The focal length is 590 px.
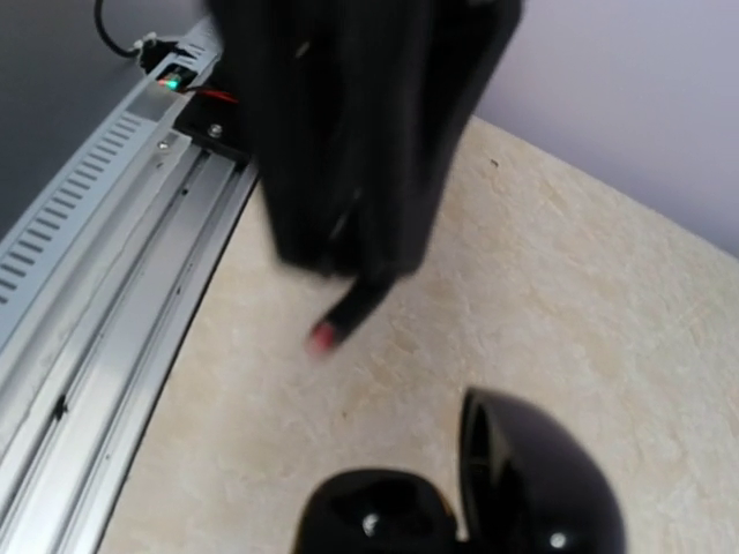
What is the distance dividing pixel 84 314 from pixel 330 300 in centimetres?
16.7

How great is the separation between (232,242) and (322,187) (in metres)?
0.308

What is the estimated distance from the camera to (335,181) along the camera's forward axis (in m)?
0.120

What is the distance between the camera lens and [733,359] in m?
0.602

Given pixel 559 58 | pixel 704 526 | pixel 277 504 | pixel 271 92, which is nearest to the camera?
pixel 271 92

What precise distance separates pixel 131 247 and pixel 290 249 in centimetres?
29.5

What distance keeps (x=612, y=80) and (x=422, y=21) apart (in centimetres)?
70.6

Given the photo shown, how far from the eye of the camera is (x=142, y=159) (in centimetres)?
42.4

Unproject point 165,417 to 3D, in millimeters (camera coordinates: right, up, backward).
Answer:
(-109, -77, -311)

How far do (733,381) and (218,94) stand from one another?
0.600 metres

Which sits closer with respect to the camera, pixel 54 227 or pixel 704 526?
pixel 54 227

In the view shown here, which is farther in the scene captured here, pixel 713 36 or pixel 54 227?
pixel 713 36

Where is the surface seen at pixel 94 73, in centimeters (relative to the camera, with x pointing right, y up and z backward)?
(-23.3, 17.6, -46.6)

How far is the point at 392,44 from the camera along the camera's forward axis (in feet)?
0.306

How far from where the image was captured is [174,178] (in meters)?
0.427

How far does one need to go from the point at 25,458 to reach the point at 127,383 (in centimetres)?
7.0

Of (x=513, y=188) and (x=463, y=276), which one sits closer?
(x=463, y=276)

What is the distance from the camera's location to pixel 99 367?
0.313m

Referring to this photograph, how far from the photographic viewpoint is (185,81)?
1.686 ft

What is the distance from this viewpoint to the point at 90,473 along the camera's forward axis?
0.275m

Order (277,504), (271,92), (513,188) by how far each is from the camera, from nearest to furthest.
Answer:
1. (271,92)
2. (277,504)
3. (513,188)

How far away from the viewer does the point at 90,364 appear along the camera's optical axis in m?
0.312

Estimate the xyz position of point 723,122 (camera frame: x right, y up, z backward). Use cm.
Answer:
(48.7, 20.9, -71.0)
